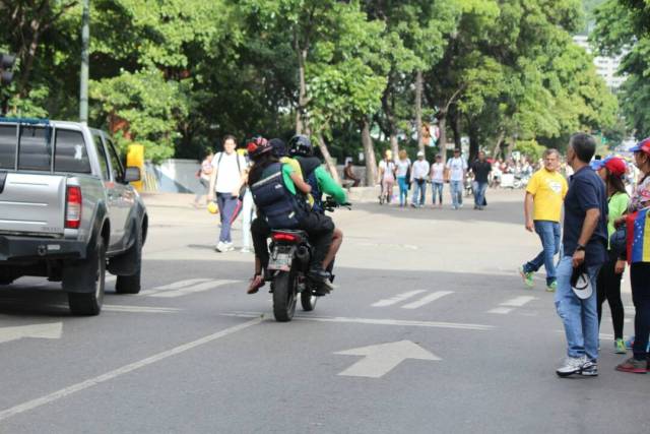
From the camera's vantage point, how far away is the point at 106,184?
12.8 metres

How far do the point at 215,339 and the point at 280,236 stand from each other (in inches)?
54.6

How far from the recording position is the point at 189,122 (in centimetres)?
5353

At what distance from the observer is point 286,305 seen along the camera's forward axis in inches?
456

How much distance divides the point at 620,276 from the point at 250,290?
134 inches

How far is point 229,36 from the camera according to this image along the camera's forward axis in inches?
1757

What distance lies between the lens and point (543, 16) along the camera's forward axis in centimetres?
6631

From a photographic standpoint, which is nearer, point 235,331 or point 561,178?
point 235,331

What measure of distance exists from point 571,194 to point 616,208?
1.86 m

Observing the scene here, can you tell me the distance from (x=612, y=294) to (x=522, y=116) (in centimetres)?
6680

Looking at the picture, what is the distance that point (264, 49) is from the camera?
47.6 metres

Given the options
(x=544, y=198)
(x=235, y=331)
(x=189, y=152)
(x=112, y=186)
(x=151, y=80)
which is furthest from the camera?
(x=189, y=152)

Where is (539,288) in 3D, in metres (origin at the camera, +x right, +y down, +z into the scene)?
(2.63, 0.87, 16.31)

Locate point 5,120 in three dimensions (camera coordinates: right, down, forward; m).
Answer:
(-2.97, -0.90, 12.38)

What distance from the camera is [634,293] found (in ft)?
31.0

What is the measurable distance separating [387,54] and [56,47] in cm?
1834

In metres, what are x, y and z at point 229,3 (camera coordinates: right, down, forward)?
(-3.02, -6.71, 41.94)

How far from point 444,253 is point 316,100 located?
21.5 metres

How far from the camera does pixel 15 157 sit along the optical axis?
41.0 feet

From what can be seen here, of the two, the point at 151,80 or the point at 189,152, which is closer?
the point at 151,80

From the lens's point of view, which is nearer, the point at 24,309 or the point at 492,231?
the point at 24,309

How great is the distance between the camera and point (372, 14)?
176 feet

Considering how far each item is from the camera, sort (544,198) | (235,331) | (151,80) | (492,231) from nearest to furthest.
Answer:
(235,331), (544,198), (492,231), (151,80)
